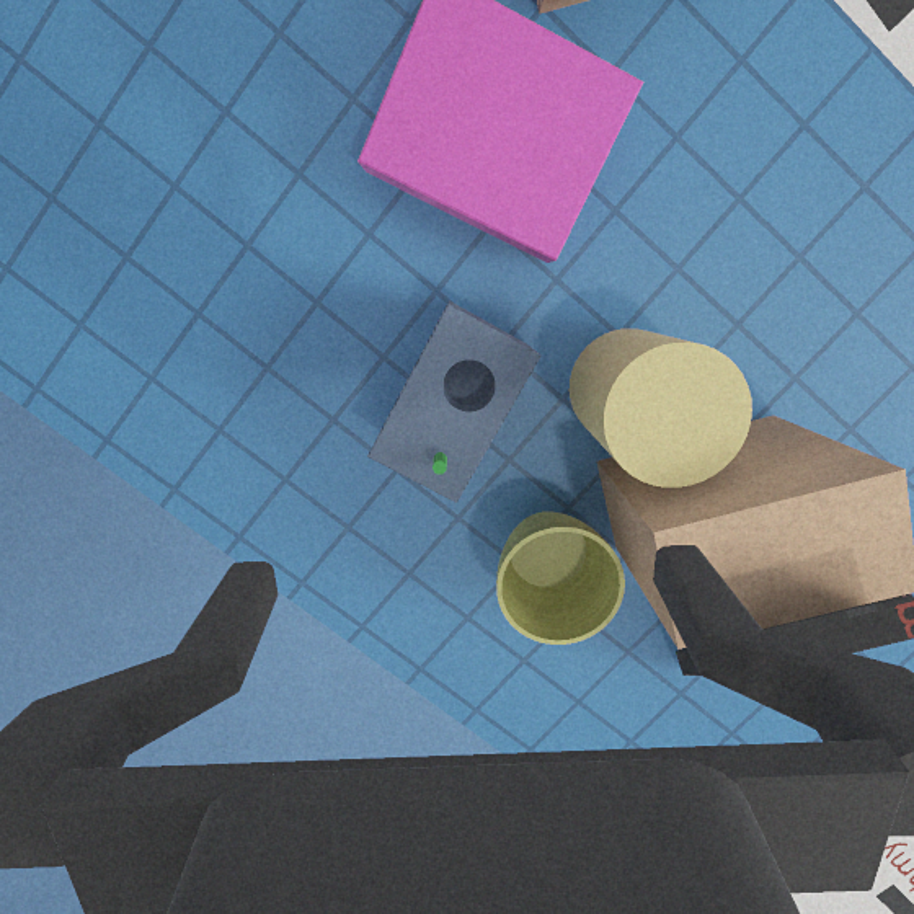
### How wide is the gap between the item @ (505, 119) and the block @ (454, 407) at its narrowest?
Around 0.032 m.

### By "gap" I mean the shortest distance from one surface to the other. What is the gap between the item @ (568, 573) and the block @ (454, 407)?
Around 0.030 m.

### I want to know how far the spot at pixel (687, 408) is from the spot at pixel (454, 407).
Around 0.084 m.

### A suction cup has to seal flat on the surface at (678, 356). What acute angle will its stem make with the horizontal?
Around 90 deg.

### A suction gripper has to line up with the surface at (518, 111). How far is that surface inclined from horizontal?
Around 0 deg.

